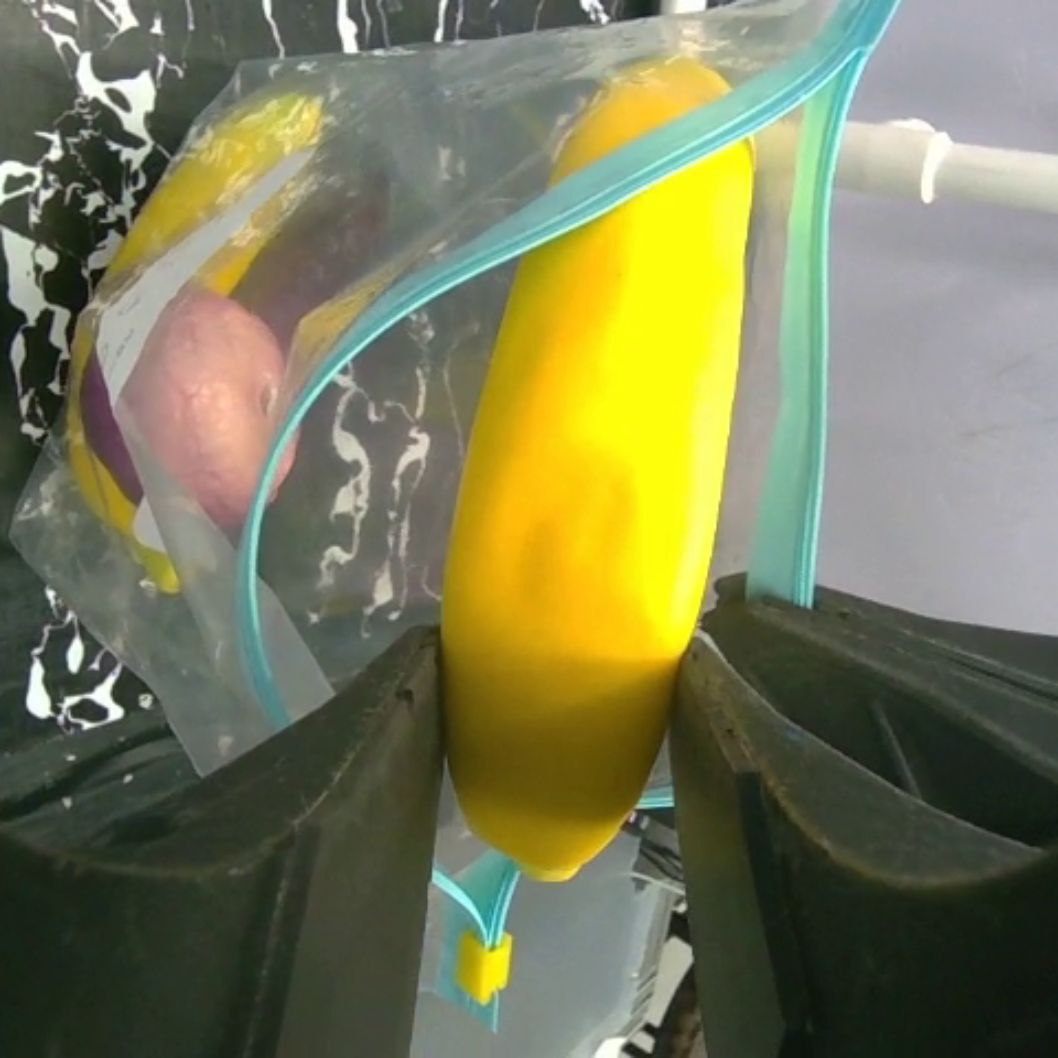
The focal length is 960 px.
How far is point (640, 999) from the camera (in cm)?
103.4
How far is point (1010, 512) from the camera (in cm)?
68.8
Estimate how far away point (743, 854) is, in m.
0.08
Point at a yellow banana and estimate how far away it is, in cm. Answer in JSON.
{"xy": [589, 494], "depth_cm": 12.6}
